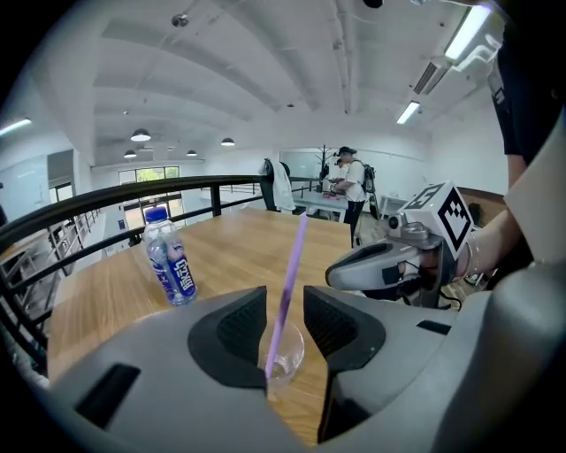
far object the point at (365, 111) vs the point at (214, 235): The point at (365, 111)
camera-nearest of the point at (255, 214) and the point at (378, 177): The point at (255, 214)
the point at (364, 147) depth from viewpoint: 4.04 m
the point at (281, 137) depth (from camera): 4.88 m
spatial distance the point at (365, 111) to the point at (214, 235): 5.94 m
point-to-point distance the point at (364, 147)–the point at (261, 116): 4.30 m
